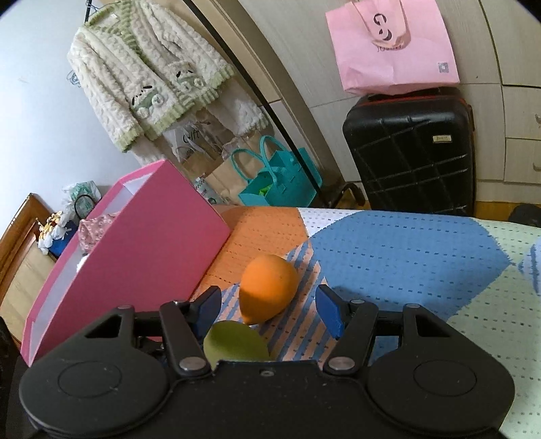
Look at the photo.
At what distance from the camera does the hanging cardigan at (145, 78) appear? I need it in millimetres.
721
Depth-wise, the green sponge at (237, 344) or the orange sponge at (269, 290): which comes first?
green sponge
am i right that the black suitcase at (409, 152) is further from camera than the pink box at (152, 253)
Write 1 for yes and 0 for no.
1
